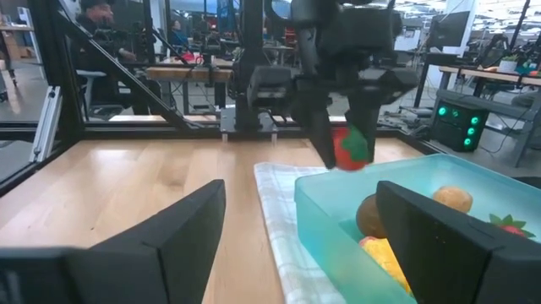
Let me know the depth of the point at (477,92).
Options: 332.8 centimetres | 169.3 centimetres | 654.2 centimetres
332.8 centimetres

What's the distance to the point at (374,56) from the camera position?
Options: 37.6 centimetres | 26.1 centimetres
26.1 centimetres

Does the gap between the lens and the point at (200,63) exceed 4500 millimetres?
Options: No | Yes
No

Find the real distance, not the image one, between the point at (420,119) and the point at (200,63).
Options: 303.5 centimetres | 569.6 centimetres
303.5 centimetres

